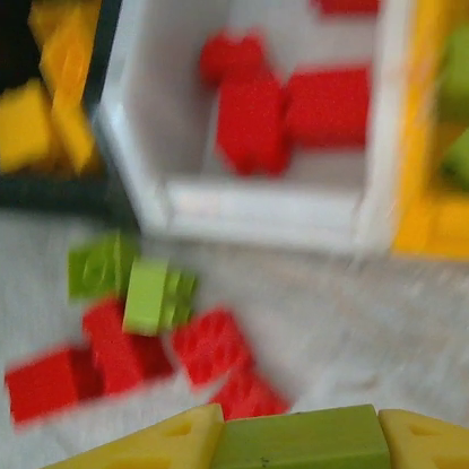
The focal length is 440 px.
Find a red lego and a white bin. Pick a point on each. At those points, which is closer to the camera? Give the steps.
Red lego: at (59, 380), depth ≈ 21.9 cm
White bin: at (333, 202), depth ≈ 18.8 cm
Depths: 18.8 < 21.9
Closer to the camera: white bin
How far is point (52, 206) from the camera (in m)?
0.232
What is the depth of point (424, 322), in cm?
21.7
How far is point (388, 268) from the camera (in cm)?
22.4
